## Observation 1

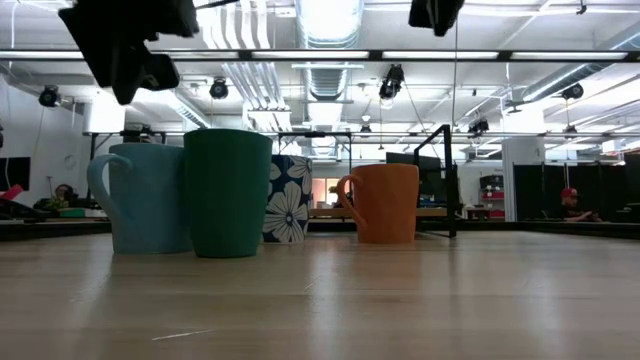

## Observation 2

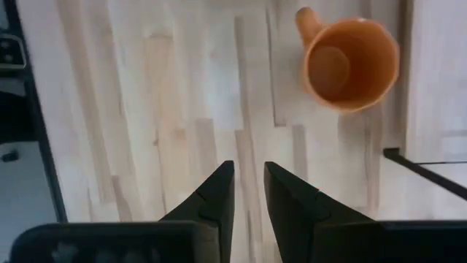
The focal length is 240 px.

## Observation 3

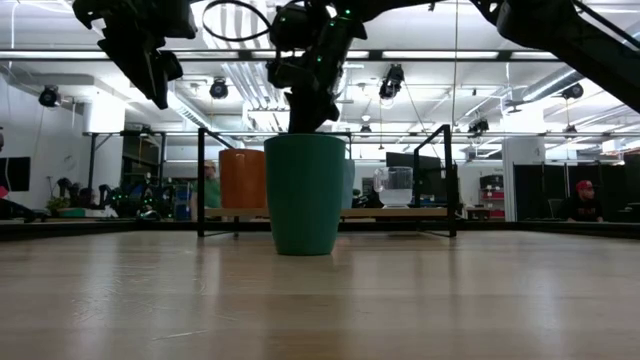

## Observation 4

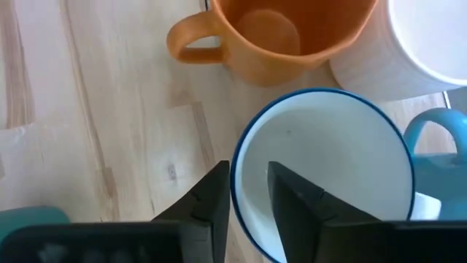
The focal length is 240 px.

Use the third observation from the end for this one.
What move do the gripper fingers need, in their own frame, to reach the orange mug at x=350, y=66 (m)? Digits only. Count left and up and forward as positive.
[-0.142, +0.026, +0.221]
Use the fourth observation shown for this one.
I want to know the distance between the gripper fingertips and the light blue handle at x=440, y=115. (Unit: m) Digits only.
0.122
